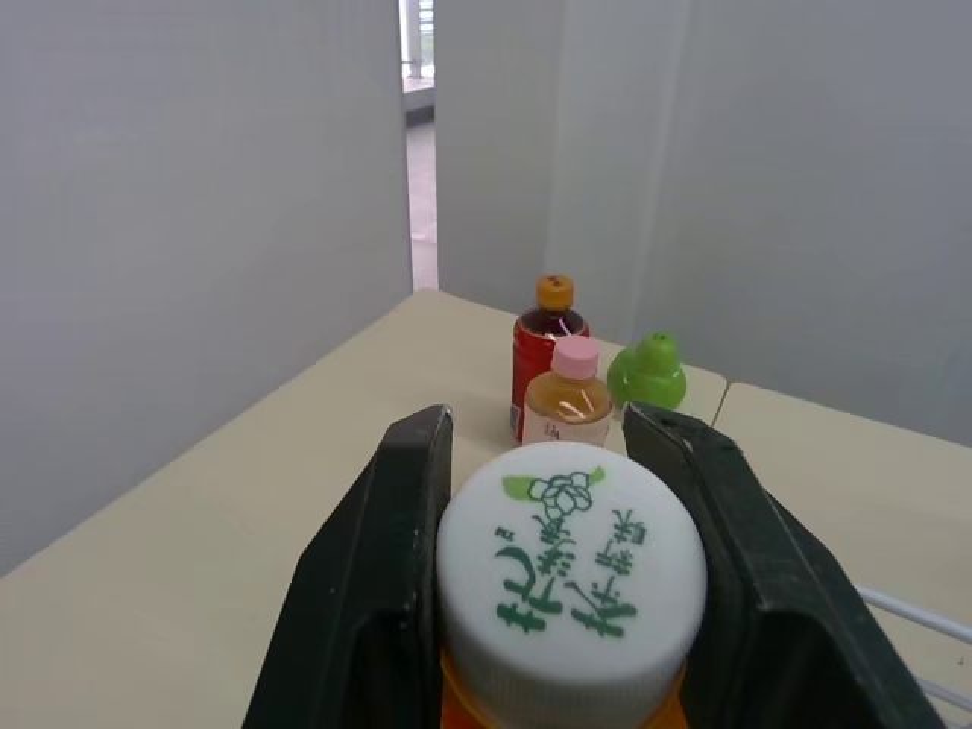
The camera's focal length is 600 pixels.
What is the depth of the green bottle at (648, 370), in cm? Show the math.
Physical span ≈ 6.3 cm
Endpoints: (609, 370), (682, 370)
Span in pixels = 682 − 609 = 73 px
Distance = focal length × physical span ÷ span in pixels = 600 × 6.3 ÷ 73 = 51.8 cm
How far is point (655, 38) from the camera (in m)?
0.849
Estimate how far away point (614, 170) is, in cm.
90.6
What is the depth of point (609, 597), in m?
0.063
